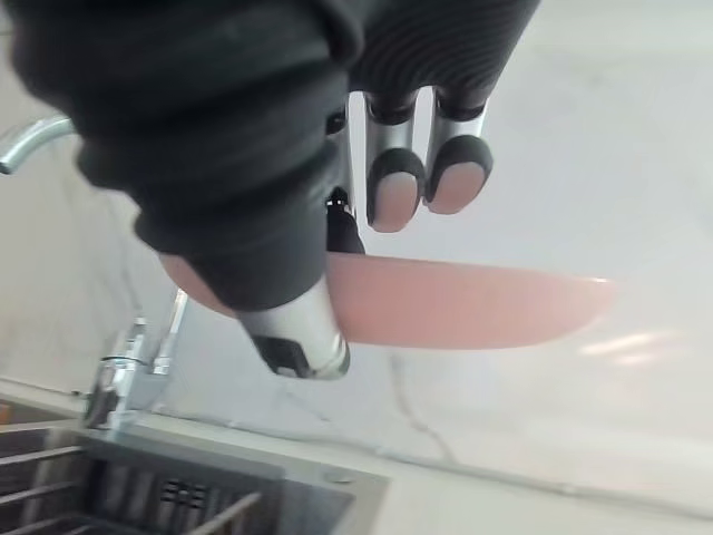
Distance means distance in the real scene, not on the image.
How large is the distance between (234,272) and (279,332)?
2.1 centimetres

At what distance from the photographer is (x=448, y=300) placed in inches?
3.89

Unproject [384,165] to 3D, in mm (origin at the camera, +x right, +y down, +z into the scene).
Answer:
(14, -43, 125)

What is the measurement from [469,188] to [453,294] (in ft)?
0.17

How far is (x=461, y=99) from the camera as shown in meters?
0.10

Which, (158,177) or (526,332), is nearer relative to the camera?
(158,177)

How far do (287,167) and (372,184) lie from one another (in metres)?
0.08

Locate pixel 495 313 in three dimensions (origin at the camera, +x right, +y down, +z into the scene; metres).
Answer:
(0.045, 0.010, 0.102)

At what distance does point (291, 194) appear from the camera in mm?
54

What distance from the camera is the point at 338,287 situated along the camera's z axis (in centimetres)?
9.4

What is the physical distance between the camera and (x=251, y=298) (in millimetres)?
68

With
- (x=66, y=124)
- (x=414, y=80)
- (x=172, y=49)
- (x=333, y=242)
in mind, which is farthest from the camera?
(x=66, y=124)

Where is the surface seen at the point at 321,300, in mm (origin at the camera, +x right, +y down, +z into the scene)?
(-6, 4, 80)

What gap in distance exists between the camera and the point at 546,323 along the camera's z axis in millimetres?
107

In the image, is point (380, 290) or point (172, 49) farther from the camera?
point (380, 290)

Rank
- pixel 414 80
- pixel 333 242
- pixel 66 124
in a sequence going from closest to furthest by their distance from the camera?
1. pixel 414 80
2. pixel 333 242
3. pixel 66 124

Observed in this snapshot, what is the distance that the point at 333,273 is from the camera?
92 mm

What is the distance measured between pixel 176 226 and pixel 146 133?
0.64 inches

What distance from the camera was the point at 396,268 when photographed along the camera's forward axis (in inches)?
3.72

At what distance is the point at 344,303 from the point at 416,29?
0.213ft

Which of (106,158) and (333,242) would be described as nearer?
(106,158)

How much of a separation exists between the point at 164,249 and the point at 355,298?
0.05 meters

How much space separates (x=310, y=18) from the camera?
0.159ft
